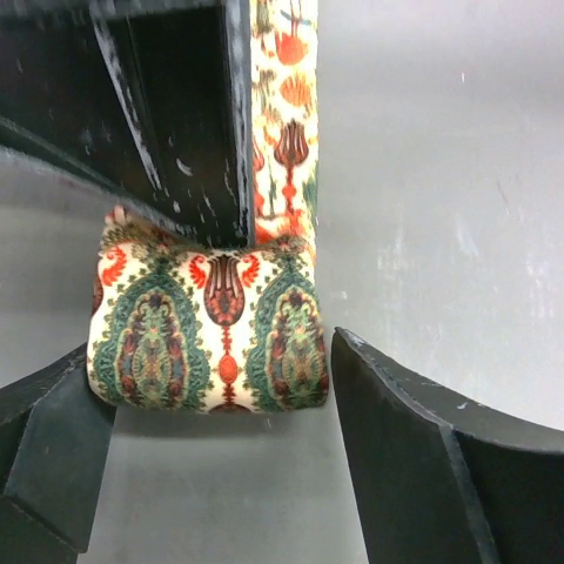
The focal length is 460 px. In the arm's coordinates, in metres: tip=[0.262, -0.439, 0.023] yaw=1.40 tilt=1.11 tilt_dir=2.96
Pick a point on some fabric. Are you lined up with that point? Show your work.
Fabric: at (201, 329)
Where the gripper would land, going straight down: (225, 341)
Gap right in the picture ~ -0.006 m
Gap up in the picture ~ -0.001 m
Picture right, in the arm's axes = (cos(yaw), sin(yaw)) = (cos(1.40), sin(1.40)) = (0.170, 0.985)
Picture up, in the arm's axes = (-sin(yaw), cos(yaw)) = (-0.985, 0.170)
Move = gap right * picture right + gap up * picture up = -0.006 * (0.170, 0.985) + (-0.001) * (-0.985, 0.170) = (0.000, -0.006) m
Target = tip + move = (0.262, -0.439) + (0.000, -0.006) = (0.262, -0.445) m
Distance to move = sqrt(0.000**2 + (-0.006)**2) = 0.006 m
Lined up (within 0.02 m)? 0.006 < 0.02, so yes
